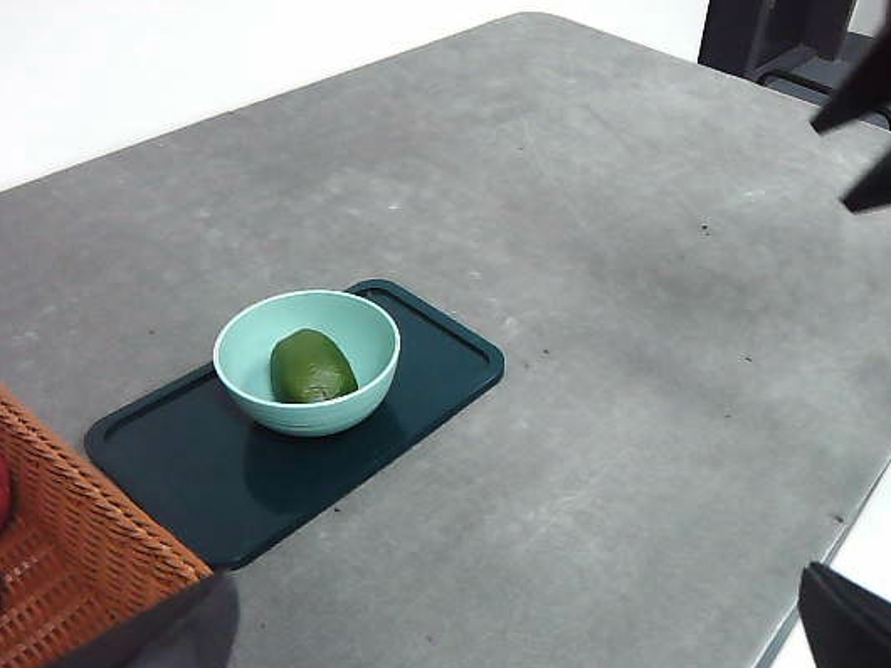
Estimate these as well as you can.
> Edge to edge, how wide is the dark green avocado? (in millimeters)
52
> From where this photo was taken, how far away is the dark green avocado? (in millimeters)
533
